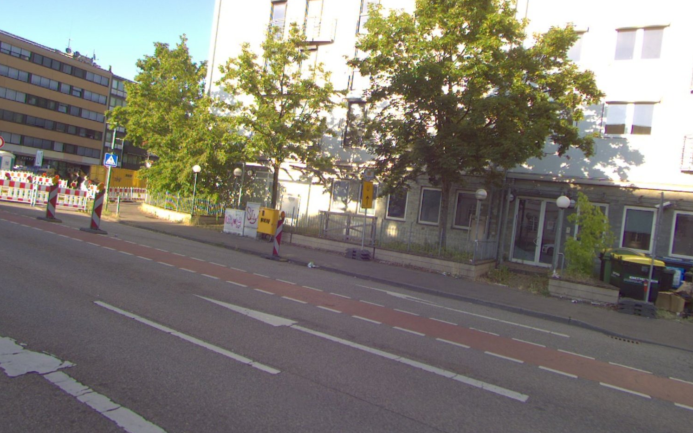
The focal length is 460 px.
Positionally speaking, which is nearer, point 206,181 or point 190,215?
point 190,215

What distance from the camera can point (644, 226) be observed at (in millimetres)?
17276

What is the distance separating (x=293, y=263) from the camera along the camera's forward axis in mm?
14069

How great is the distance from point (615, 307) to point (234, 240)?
12.6m

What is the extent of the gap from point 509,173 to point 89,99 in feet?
234

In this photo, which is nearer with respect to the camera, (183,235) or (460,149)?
(460,149)

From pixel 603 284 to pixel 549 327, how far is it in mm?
4761

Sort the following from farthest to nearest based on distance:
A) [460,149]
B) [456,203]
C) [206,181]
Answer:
[206,181] > [456,203] > [460,149]

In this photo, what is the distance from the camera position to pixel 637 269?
12.4m

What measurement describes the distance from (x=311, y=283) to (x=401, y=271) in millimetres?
4673

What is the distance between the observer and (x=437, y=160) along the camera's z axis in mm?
13942

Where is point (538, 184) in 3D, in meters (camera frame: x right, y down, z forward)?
(7.83, -1.27, 18.96)

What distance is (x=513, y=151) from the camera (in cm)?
1275

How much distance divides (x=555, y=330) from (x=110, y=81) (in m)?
80.3

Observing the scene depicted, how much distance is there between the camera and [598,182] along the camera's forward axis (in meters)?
17.9

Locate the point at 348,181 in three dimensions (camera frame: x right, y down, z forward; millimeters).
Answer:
(105, -1706, 23143)

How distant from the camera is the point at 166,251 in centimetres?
1211

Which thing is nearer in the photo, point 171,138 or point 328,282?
point 328,282

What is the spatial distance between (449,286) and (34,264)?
9638 millimetres

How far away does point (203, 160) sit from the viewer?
21639 mm

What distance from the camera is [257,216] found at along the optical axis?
18.4 m

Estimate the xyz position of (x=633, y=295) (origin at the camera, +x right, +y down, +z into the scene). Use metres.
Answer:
(7.64, 2.03, 12.45)

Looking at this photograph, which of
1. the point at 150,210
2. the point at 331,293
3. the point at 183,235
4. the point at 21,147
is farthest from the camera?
the point at 21,147
